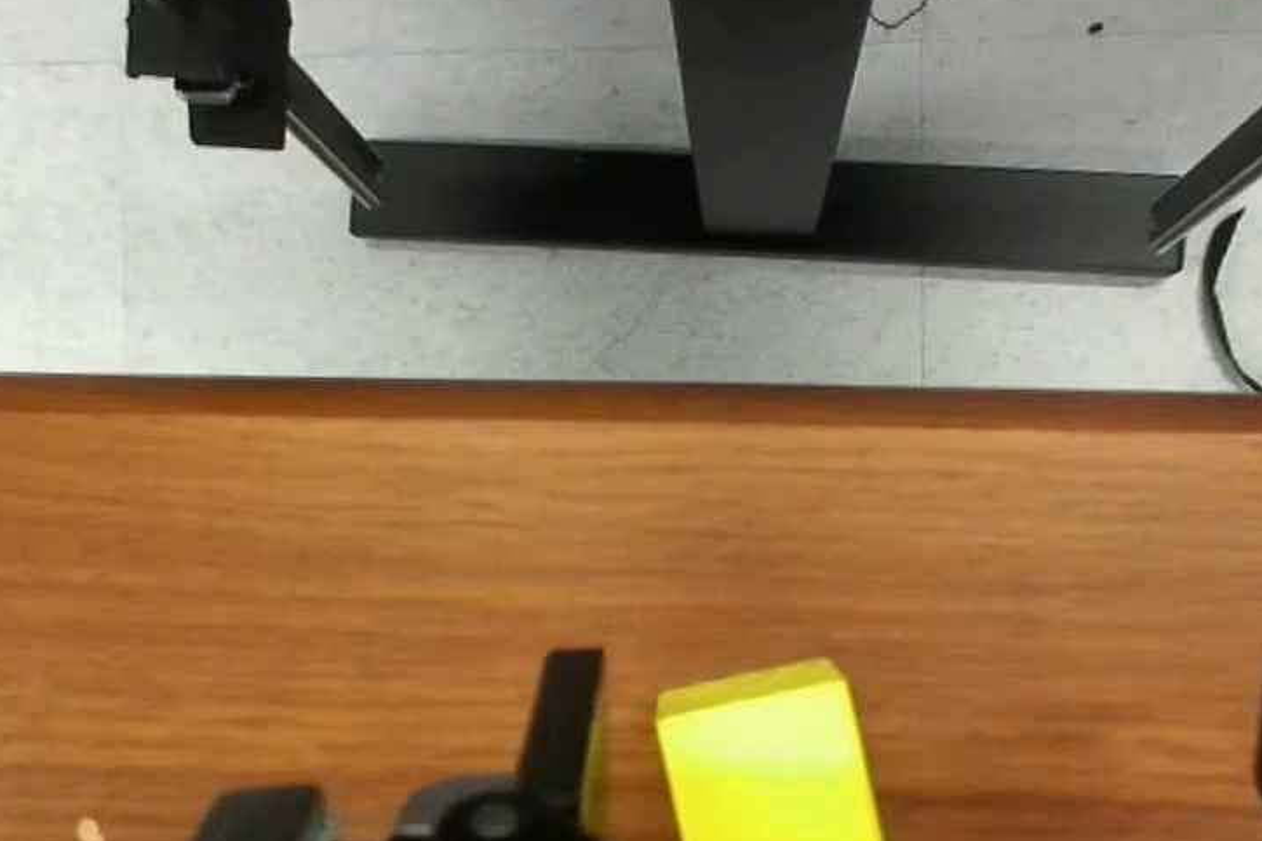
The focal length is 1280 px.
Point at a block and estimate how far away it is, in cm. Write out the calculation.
Pixel: (775, 796)
Endpoints: (672, 808), (868, 765)
Span in pixels = sqrt((868 - 672)**2 + (808 - 765)**2) = 201 px
True span ~ 3.3 cm
Distance from the camera = focal length * true span / span in pixels = 1280 * 3.3 / 201 = 21.0 cm
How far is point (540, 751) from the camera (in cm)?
13.1
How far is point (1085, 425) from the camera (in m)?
0.224
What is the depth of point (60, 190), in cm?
99.1
